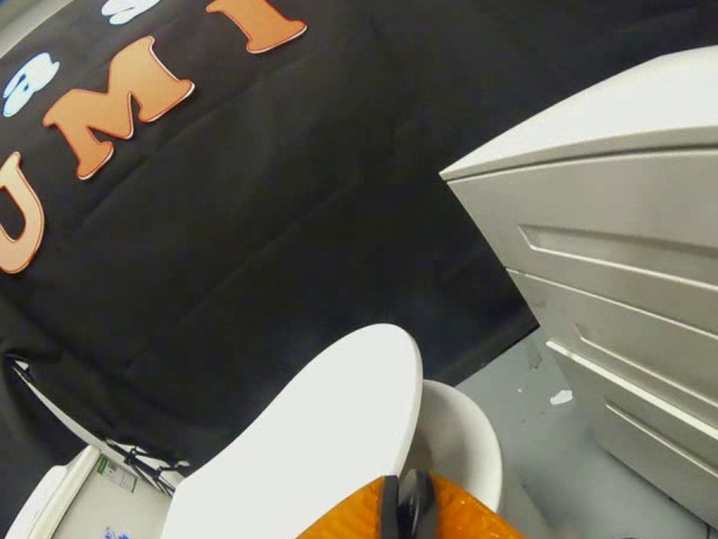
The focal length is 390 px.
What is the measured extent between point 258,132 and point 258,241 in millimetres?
294

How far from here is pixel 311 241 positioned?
2.981 ft

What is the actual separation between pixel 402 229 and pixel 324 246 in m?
0.193

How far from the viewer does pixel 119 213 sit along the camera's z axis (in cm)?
81.4

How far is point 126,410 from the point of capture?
3.060 ft

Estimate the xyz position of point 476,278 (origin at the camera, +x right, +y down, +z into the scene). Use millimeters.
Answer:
(310, 23, 1000)

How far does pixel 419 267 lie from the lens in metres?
0.967

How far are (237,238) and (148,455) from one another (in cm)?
84.8

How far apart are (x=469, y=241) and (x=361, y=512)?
3.052 ft

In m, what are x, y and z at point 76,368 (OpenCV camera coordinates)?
(-0.837, 0.280, 0.877)

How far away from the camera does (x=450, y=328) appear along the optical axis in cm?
102.0

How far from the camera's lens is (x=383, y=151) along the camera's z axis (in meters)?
0.889

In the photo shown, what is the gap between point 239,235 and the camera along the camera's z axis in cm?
87.7

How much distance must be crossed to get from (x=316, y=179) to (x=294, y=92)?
0.841 ft

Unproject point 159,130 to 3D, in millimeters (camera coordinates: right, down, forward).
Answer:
(-481, -395, 788)

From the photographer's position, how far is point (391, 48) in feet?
2.728

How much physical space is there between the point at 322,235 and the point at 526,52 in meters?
0.813

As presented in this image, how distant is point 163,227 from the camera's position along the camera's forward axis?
84.2 cm
